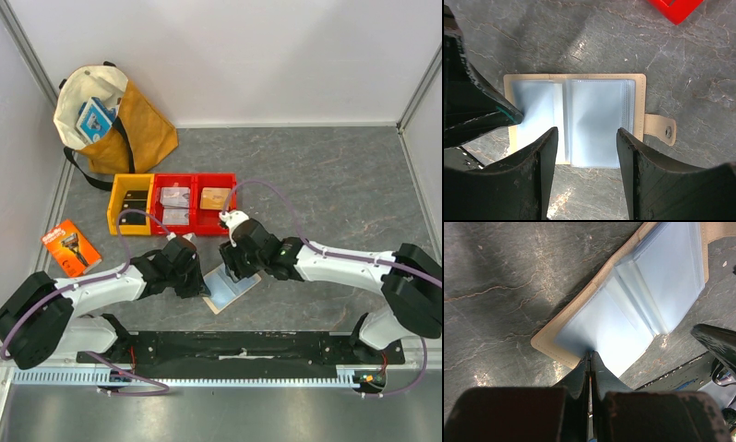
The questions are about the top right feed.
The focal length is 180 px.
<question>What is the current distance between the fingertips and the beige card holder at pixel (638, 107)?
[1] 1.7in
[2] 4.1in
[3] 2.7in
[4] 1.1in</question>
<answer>3</answer>
